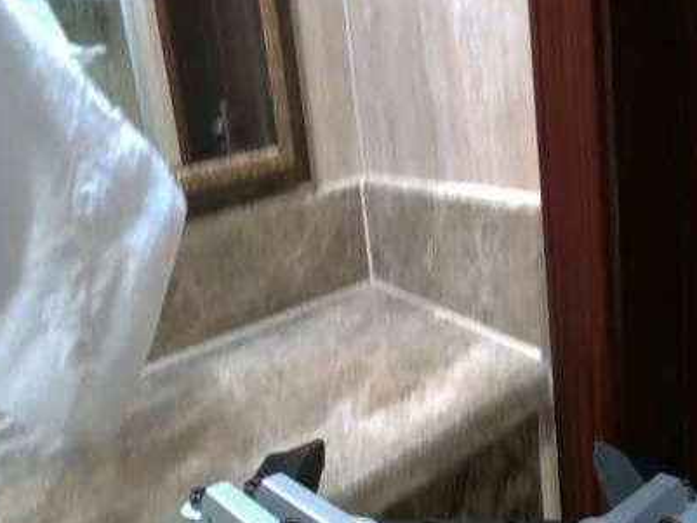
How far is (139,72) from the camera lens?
2.317 ft

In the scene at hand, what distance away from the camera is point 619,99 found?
45.6cm

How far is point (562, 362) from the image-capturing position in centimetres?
53.1

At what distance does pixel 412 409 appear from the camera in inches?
20.71

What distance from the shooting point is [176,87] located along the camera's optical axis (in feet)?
2.38

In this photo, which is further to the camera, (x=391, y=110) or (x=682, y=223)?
(x=391, y=110)

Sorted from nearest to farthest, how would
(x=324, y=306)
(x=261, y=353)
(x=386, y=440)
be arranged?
(x=386, y=440), (x=261, y=353), (x=324, y=306)

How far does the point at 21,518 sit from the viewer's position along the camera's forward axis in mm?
511

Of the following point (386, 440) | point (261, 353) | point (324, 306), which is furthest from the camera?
point (324, 306)

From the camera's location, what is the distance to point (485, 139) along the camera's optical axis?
1.970 feet

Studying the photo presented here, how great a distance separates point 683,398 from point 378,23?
509mm

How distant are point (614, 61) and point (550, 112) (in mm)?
63

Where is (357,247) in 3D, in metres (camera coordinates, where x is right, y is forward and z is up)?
(0.016, 0.852, 0.016)

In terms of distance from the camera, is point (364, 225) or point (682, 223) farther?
point (364, 225)

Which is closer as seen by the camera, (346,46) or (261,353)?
(261,353)

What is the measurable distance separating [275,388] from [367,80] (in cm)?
36.1

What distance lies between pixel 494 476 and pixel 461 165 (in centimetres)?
26.5

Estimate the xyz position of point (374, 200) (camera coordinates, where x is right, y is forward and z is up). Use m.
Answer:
(0.040, 0.818, 0.067)

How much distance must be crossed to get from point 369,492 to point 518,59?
1.103 ft

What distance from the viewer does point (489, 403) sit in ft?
1.71

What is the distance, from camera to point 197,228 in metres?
0.75

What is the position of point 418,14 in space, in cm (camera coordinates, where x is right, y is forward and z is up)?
(8.5, 67.4, 22.3)

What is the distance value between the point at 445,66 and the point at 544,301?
0.24 m
